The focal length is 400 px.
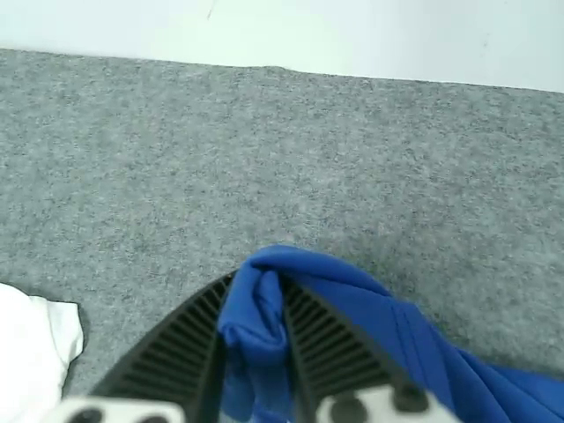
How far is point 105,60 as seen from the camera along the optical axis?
384 millimetres

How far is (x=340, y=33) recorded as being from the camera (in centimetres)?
33.4

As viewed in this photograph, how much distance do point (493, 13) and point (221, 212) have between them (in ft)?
0.833

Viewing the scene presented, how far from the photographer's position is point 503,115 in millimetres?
334

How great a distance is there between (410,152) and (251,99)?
143mm

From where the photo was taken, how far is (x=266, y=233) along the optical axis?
0.940 ft

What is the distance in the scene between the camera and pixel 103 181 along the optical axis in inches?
12.37

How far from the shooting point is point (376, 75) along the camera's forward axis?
0.359 meters

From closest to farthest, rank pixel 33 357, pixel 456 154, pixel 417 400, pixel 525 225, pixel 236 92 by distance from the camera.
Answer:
pixel 417 400 < pixel 33 357 < pixel 525 225 < pixel 456 154 < pixel 236 92

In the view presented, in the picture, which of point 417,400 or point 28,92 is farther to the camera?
point 28,92

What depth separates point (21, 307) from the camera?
0.833 feet

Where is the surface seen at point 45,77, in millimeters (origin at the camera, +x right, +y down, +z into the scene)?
(-222, -128, 376)

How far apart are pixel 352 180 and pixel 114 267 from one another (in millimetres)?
185

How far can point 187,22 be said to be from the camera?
0.348 meters

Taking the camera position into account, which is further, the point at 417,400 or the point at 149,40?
the point at 149,40

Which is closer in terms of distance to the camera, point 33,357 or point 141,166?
point 33,357

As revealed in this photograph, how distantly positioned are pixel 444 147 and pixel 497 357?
16.0 cm

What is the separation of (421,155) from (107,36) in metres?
0.305

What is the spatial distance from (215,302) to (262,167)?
0.211 m

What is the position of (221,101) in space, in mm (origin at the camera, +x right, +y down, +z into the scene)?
(-52, -98, 352)

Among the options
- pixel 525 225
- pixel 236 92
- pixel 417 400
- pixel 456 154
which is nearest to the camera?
pixel 417 400

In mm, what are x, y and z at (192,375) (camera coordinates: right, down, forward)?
(-19, 35, 86)

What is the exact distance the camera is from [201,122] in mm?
341
